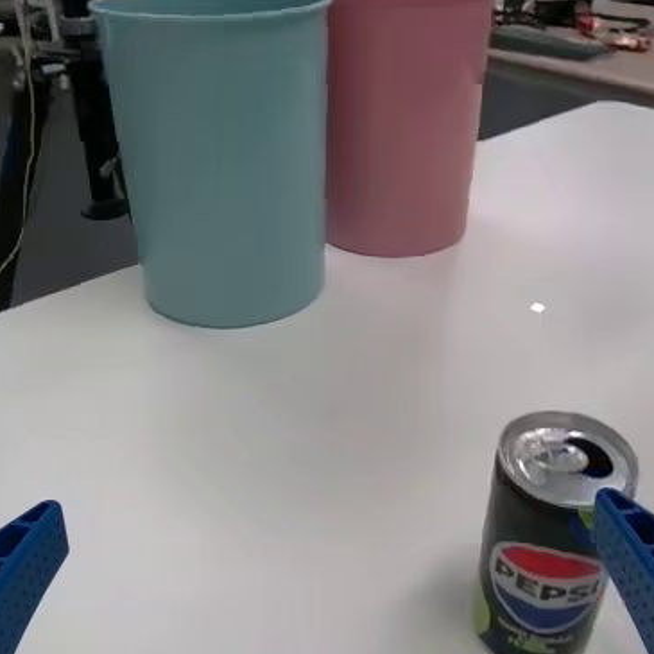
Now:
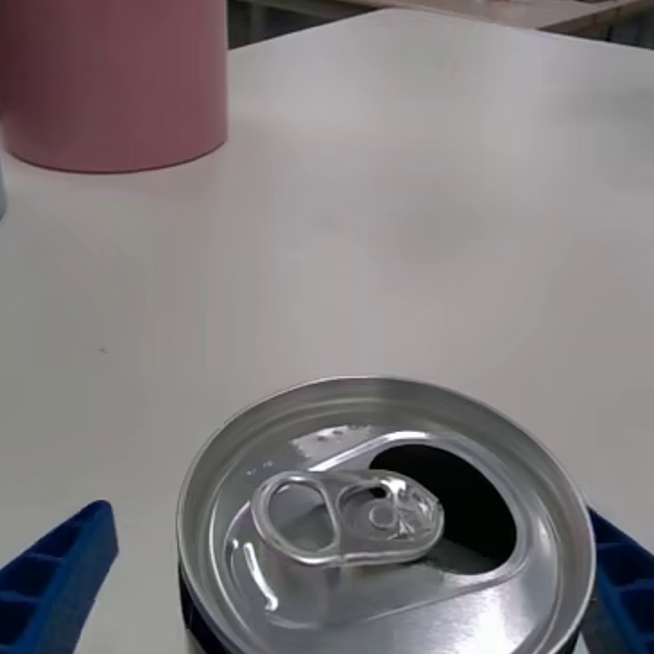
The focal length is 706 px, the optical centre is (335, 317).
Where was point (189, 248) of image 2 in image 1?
[444, 317]
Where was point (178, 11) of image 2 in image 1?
[447, 155]
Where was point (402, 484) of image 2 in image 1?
[574, 449]
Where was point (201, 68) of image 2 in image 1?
[456, 189]
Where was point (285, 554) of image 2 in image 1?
[535, 462]
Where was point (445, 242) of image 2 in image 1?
[623, 327]
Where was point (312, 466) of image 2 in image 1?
[544, 439]
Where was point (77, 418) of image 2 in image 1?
[390, 417]
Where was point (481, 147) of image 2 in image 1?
out of view
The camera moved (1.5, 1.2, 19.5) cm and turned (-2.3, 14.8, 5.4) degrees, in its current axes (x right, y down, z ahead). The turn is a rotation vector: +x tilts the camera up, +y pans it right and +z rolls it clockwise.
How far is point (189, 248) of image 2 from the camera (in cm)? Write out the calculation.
Same point in image 1: (444, 317)
Lens distortion: small
With the camera's turn undone = (444, 317) rotated by (2.3, -14.8, -5.4) degrees = (259, 287)
Disparity in x = 259 − 189 = 70 px
Pixels from centre = 259 − 335 = -76 px
Depth = (focal length × move right − pixels from centre × move ahead) / disparity = (706 × 1.5 − (-76) × 19.5) / 70 = (1059 − (-1482)) / 70 = 2541 / 70 = 36.3 cm
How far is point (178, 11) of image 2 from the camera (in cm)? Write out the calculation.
Same point in image 1: (447, 155)
Lens distortion: small
With the camera's turn undone = (447, 155) rotated by (2.3, -14.8, -5.4) degrees = (247, 124)
Disparity in y = 124 − 11 = 113 px
Pixels from centre = 124 − 317 = -193 px
Depth = (focal length × move down − pixels from centre × move ahead) / disparity = (706 × 1.2 − (-193) × 19.5) / 113 = (847.2 − (-3763.5)) / 113 = 4610.7 / 113 = 40.8 cm
